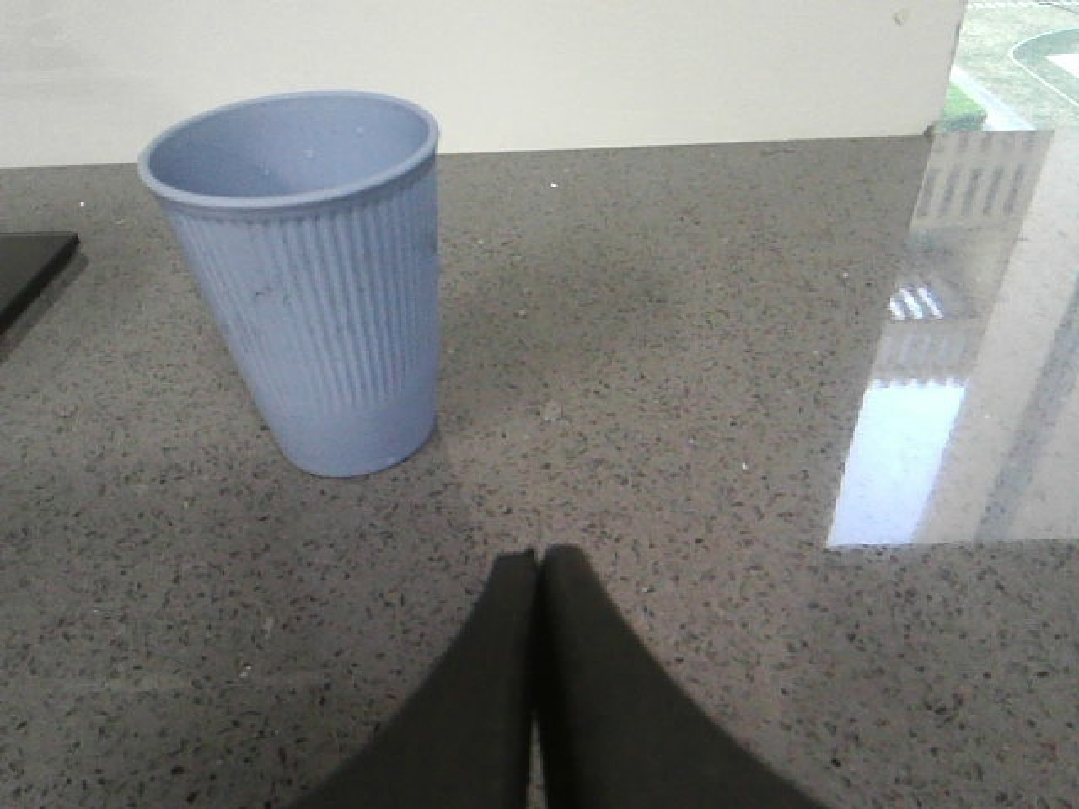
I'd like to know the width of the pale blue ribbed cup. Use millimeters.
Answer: 71 millimetres
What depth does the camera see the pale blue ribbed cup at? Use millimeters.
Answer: 219 millimetres
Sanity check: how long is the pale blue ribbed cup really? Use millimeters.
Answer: 120 millimetres
